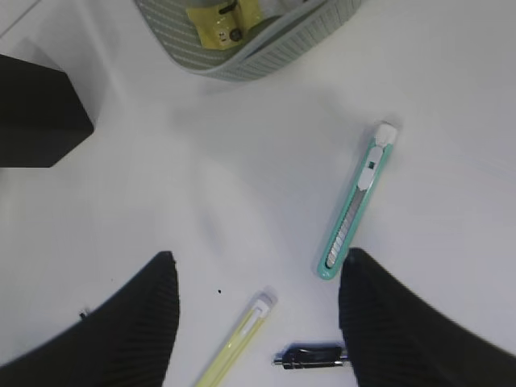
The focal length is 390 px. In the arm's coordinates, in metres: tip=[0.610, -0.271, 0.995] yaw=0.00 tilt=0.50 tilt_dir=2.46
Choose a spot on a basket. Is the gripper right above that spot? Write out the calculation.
Basket: at (284, 38)
Where the gripper would land: (351, 184)
Gap right in the image ≈ -0.036 m
Gap up in the image ≈ 0.097 m
Image right, in the arm's axes = (cos(yaw), sin(yaw)) = (cos(0.00), sin(0.00)) = (1.000, 0.000)
Image up, in the arm's axes = (-sin(yaw), cos(yaw)) = (0.000, 1.000)
Move = gap right × image right + gap up × image up = -0.036 × (1.000, 0.000) + 0.097 × (0.000, 1.000) = (-0.036, 0.097) m
Target = tip + move = (0.610, -0.271) + (-0.036, 0.097) = (0.574, -0.174) m
Length of the move = √((-0.036)² + 0.097²) = 0.103 m
Lined up (within 0.02 m)? 0.103 ≥ 0.02, so no
